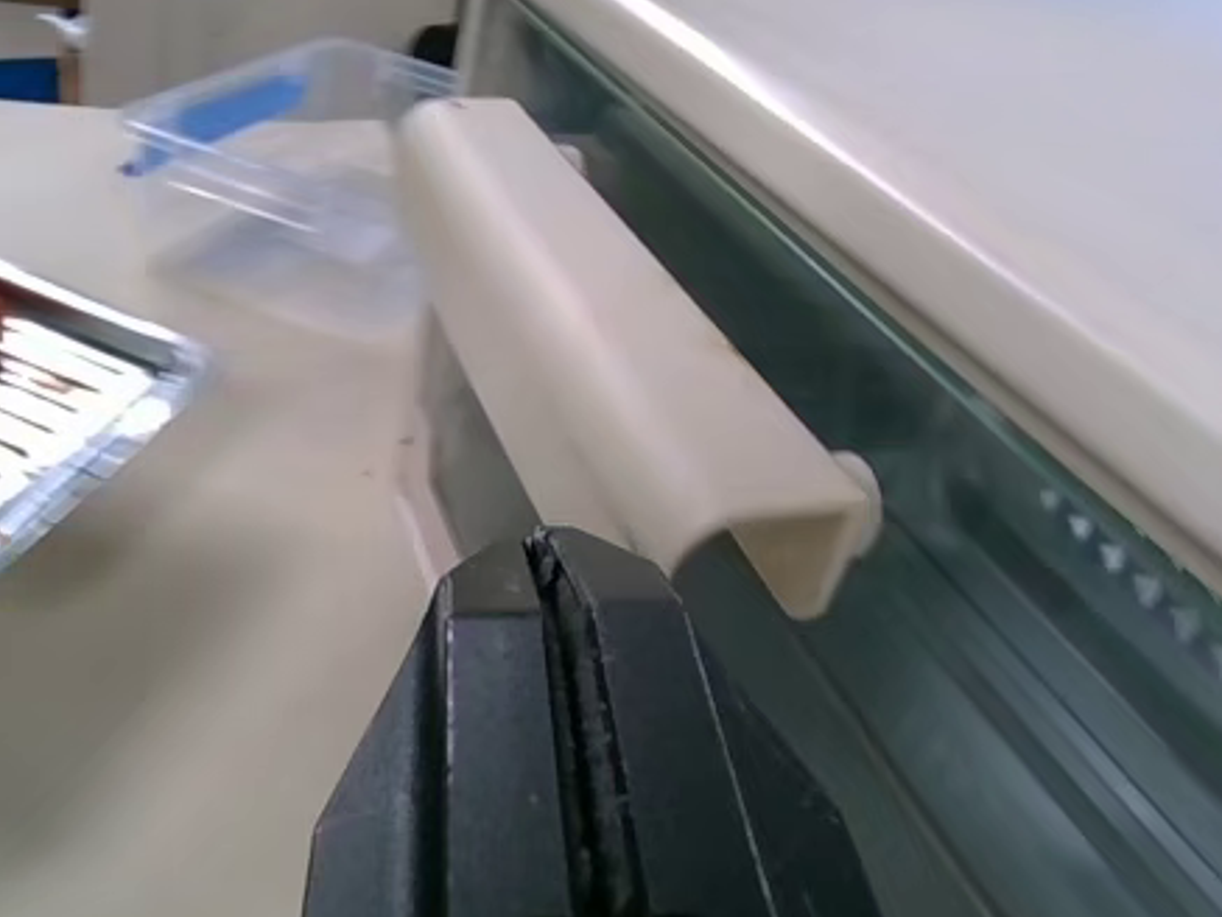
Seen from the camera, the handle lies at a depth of 0.136 m.
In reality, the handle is 0.033 m wide.
